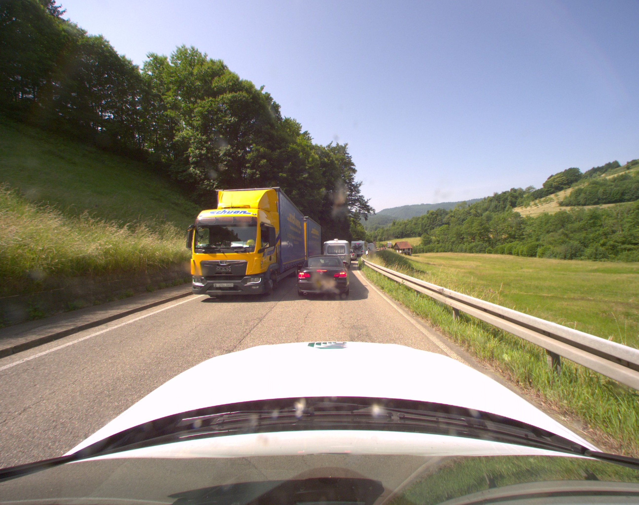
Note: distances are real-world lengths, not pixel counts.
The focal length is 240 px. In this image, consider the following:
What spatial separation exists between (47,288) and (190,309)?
3.22 meters

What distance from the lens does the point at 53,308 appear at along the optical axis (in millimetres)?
5690

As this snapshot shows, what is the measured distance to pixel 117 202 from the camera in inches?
687

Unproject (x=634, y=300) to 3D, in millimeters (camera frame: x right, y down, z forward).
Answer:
(34214, 5350, 26298)

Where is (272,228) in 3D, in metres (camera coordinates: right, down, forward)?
(-1.74, -0.74, 8.02)

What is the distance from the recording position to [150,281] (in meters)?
9.16

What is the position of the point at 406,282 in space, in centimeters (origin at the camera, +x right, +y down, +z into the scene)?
(245, 91, 711)

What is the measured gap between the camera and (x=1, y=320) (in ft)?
16.2

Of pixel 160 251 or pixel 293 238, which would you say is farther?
pixel 293 238

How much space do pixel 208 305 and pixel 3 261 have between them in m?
4.27

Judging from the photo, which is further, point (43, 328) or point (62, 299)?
point (62, 299)

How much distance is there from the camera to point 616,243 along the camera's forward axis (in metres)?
69.0

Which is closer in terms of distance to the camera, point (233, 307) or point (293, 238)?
point (233, 307)

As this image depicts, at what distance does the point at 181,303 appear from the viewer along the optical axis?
7.34 meters

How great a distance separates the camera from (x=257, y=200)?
9.07m

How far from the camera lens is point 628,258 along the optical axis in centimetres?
6365

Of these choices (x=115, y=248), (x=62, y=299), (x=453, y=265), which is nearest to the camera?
(x=62, y=299)

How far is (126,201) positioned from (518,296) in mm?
44565

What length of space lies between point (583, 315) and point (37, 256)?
115ft

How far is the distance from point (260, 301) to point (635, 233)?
102m

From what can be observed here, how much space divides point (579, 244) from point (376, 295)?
100239 mm

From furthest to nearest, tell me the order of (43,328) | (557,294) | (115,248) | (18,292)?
(557,294)
(115,248)
(18,292)
(43,328)

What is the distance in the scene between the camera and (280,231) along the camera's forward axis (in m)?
9.80
